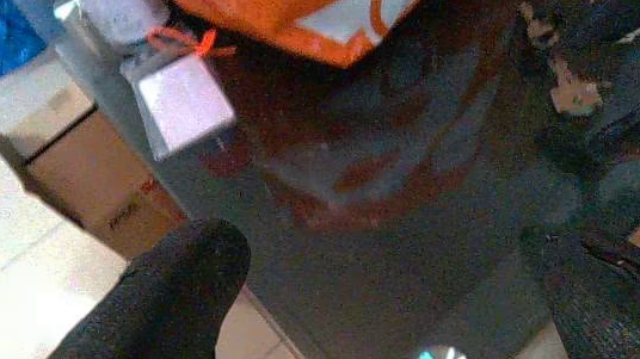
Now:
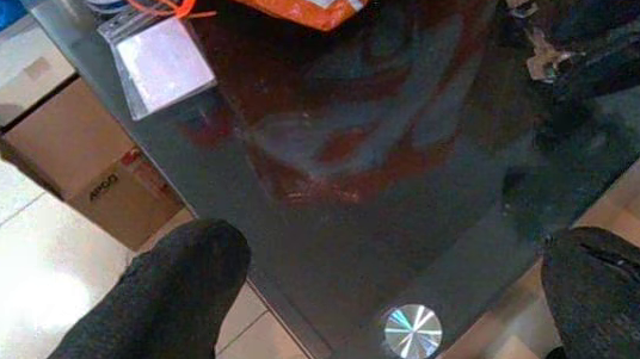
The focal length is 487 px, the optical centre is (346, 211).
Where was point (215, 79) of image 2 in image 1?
[234, 114]
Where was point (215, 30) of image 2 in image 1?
[234, 67]
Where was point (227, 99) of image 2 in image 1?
[246, 132]
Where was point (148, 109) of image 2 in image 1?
[168, 143]
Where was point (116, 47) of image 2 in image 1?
[137, 84]
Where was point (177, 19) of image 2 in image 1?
[197, 57]
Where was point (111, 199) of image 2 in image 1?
[131, 227]
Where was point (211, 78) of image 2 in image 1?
[231, 114]
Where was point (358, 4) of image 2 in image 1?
[377, 38]
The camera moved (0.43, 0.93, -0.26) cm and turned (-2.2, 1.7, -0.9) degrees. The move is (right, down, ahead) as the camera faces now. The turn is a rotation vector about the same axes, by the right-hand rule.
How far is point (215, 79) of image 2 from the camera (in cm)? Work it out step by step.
Same point in image 1: (234, 114)
Lens distortion: small
With the camera's turn undone = (234, 114) rotated by (2.2, -1.7, 0.9) degrees = (219, 92)
Shift in y = 92 - 79 = 13 px
Pixels from centre = 92 - 211 = -119 px
Depth = (focal length * move down - pixels from centre * move ahead) / shift = (487 * 0.93 - (-119) * (-0.26)) / 13 = (452.91 - 30.94) / 13 = 421.97 / 13 = 32.5 cm
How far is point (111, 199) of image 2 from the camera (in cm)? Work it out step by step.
Same point in image 1: (131, 227)
Lens distortion: small
With the camera's turn undone = (131, 227) rotated by (2.2, -1.7, 0.9) degrees = (114, 205)
Shift in y = 205 - 199 = 6 px, too small to triangulate
Depth ~ 78.0 cm
